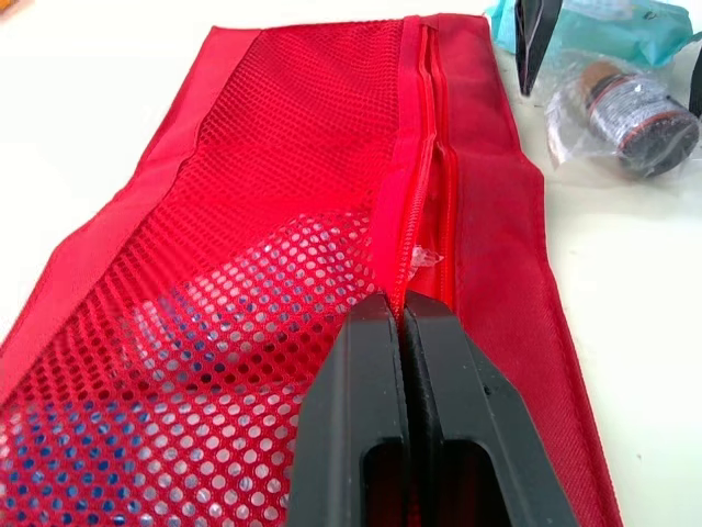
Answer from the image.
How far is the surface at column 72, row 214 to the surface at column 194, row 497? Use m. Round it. 0.15
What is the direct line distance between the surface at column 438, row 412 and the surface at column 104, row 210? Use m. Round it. 0.17
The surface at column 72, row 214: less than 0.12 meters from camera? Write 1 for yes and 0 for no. 0
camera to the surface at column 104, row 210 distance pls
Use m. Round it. 0.18
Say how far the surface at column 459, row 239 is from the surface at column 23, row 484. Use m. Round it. 0.13
